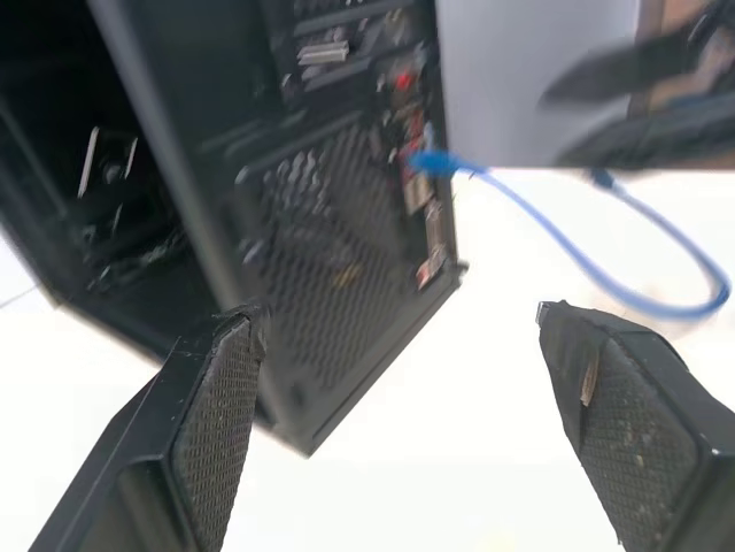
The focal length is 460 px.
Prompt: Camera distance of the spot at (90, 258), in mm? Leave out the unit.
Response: 435

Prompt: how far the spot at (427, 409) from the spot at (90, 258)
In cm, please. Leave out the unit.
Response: 36.0

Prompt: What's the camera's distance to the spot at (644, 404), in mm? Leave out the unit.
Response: 64

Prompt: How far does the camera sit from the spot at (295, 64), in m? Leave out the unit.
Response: 0.192

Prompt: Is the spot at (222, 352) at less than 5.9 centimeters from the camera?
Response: no

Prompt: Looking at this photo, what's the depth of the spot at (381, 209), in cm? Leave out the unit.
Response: 26.3

